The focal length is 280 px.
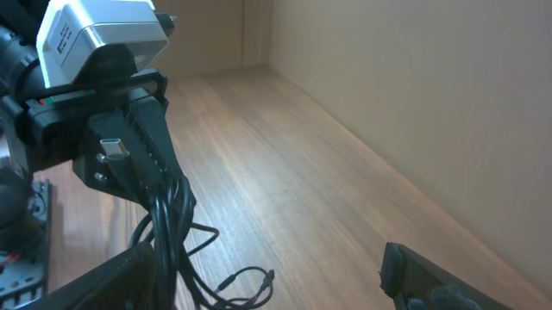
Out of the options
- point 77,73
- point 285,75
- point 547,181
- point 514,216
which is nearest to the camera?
point 77,73

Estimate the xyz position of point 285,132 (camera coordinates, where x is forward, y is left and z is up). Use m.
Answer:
(0.799, -0.034, 0.064)

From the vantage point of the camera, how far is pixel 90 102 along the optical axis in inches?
6.56

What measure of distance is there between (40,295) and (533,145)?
2.668ft

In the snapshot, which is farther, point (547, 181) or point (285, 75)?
point (285, 75)

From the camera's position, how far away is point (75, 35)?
130mm

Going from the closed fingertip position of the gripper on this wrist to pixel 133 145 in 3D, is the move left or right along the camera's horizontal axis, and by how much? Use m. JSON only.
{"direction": "left", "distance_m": 0.085}

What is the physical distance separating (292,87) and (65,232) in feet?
2.550

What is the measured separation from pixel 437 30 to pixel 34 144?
2.093ft

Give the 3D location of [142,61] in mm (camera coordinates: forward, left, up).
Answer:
(168, 79, 56)

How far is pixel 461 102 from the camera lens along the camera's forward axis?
21.19 inches

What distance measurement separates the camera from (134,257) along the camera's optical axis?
0.079 meters

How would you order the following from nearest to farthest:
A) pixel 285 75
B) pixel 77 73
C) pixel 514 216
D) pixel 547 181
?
pixel 77 73 < pixel 547 181 < pixel 514 216 < pixel 285 75

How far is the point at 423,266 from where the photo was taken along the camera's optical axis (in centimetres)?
7.3

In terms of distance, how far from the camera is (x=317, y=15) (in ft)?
2.668

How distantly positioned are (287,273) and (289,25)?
792 millimetres

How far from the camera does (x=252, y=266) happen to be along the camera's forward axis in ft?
1.605

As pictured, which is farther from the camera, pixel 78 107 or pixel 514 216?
pixel 514 216

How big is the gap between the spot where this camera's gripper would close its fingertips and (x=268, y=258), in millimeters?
436

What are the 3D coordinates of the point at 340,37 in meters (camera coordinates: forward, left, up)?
(0.761, -0.184, 0.320)

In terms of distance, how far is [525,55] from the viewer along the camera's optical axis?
1.433 ft

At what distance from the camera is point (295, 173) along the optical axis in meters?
0.676

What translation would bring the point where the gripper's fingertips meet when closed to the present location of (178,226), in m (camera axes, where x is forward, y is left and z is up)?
(0.068, 0.055, -0.007)

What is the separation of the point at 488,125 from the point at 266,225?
1.499 ft

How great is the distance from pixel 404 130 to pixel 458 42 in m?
0.220

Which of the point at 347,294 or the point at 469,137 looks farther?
the point at 469,137

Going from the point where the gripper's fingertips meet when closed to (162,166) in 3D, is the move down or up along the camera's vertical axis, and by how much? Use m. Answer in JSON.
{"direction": "up", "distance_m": 0.027}
